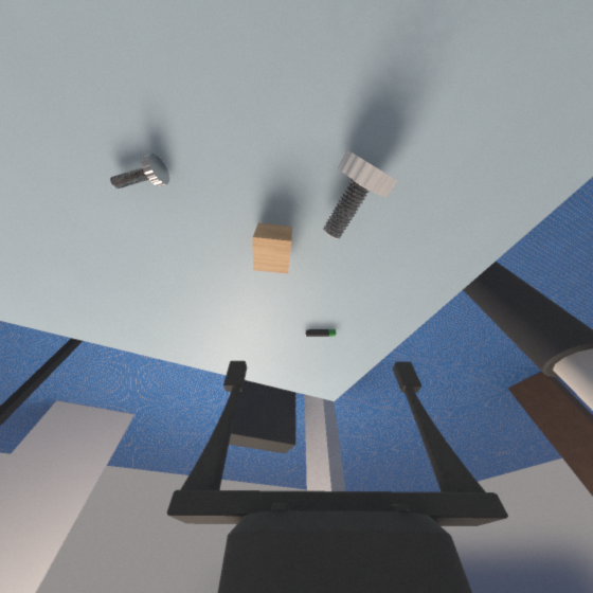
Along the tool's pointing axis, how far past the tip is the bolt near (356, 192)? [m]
~0.126 m.

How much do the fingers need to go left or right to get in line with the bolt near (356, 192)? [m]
Right: 0.036 m.

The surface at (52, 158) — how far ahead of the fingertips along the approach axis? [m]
~0.158 m.

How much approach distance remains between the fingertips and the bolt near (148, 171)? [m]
~0.134 m.

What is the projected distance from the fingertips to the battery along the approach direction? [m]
~0.148 m.

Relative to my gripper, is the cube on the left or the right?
Left.

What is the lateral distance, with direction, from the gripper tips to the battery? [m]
Right: 0.021 m.

